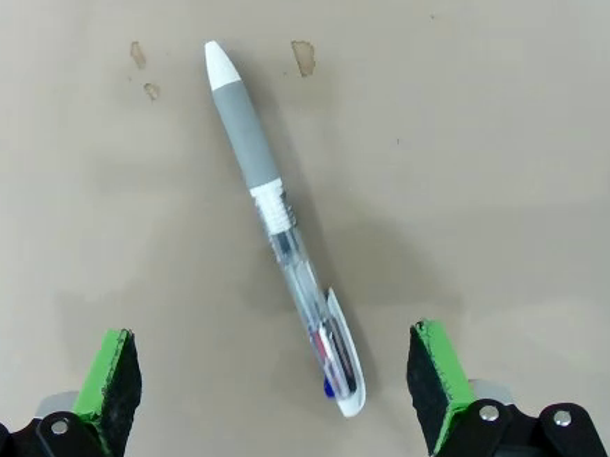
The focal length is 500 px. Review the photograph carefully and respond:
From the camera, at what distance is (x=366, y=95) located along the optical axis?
163mm

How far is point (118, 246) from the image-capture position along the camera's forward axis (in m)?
0.176

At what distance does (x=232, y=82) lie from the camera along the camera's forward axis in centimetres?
15.6

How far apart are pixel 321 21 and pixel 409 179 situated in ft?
0.199

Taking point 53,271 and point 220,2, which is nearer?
point 220,2

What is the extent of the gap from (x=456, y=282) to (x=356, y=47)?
0.291 ft

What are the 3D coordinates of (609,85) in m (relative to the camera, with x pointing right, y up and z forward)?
(0.115, 0.051, 0.159)

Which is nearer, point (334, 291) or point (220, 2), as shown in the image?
point (220, 2)

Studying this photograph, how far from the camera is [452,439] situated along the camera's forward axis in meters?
0.092

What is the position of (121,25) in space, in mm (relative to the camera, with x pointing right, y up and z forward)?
(-64, 71, 159)

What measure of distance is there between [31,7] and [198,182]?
95 millimetres

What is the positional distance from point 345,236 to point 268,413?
0.076 meters

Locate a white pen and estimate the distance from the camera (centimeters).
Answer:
(278, 222), 16.4 centimeters

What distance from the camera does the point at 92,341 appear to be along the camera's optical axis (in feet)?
0.606

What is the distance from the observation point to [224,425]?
0.191m

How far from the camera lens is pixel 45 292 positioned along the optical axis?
181 mm

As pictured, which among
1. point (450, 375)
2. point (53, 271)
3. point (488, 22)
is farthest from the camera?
point (53, 271)

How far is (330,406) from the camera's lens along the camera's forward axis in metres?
0.187
